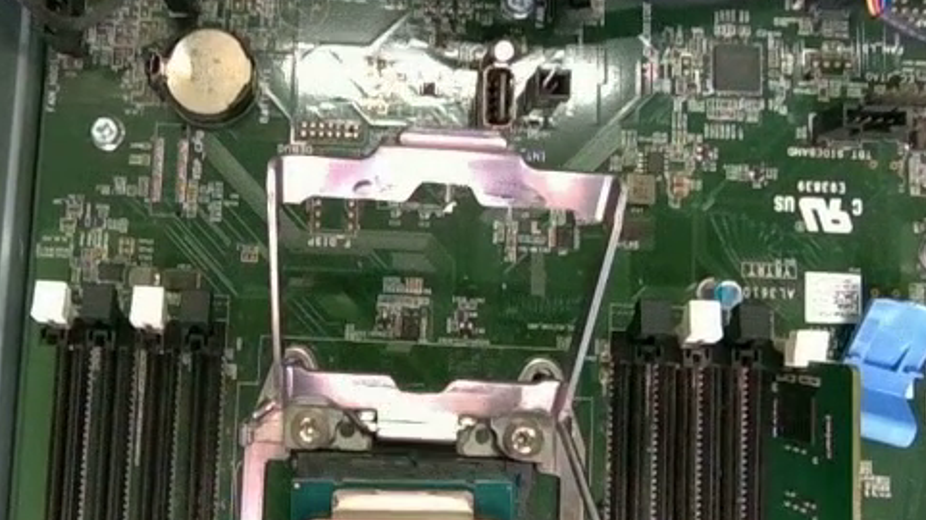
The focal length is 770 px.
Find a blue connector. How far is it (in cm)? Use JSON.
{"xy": [892, 343], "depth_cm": 16.6}
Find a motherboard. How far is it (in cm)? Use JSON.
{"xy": [717, 247], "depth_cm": 17.4}
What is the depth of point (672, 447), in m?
0.17
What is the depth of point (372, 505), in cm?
14.6
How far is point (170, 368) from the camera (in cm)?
16.9
